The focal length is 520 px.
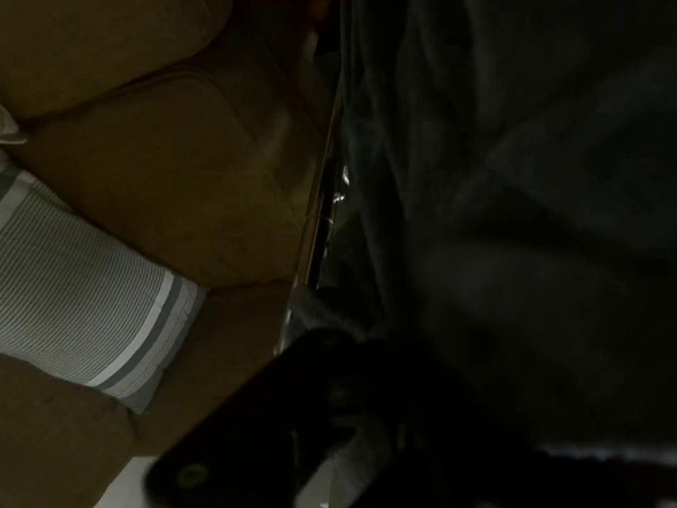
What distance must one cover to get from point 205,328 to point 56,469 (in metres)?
0.40

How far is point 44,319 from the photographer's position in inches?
36.73

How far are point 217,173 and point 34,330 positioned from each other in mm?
453

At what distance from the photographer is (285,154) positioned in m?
0.78

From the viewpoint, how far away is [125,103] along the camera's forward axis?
2.355 ft

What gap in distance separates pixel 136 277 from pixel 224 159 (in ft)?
1.26

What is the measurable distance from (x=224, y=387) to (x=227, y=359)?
0.06 meters

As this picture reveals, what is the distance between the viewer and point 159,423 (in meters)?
1.11

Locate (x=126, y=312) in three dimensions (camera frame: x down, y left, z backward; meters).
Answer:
(0.115, 0.411, -1.021)

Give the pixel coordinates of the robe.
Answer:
(570, 197)

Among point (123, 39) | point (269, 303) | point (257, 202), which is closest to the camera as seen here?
point (123, 39)

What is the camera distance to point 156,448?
1.11 metres

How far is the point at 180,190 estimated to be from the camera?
85.1 centimetres

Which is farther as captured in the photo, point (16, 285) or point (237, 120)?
point (16, 285)

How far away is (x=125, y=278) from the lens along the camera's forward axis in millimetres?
1010

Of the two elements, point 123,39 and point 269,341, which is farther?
point 269,341

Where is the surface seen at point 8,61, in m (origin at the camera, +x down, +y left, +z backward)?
(-0.251, 0.429, -0.692)

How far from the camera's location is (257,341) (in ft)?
3.43
